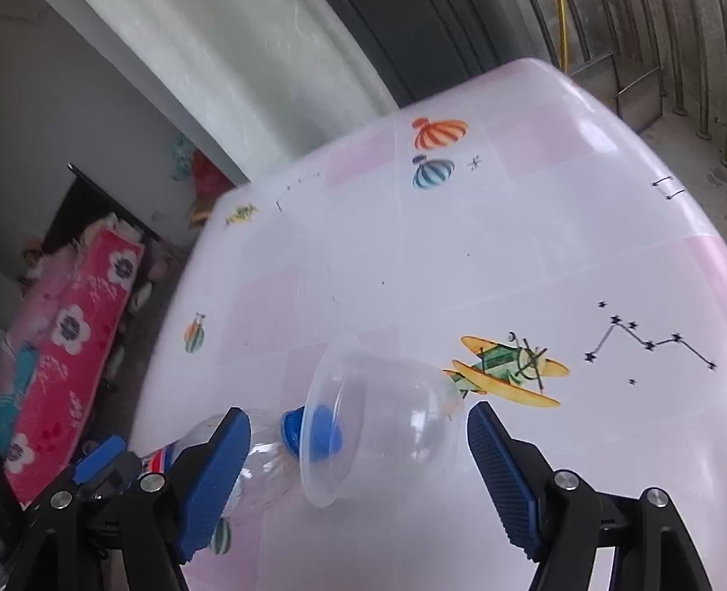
(1) Figure out whether the spot at (611, 491) or the spot at (222, 489) is nearer the camera.
A: the spot at (222, 489) B: the spot at (611, 491)
Solution: A: the spot at (222, 489)
(2) what is distance between the spot at (222, 489) and the spot at (293, 66)
A: 16 inches B: 31 inches
Solution: B: 31 inches
(3) the depth at the spot at (540, 247)?
A: 4 inches B: 8 inches
Solution: B: 8 inches
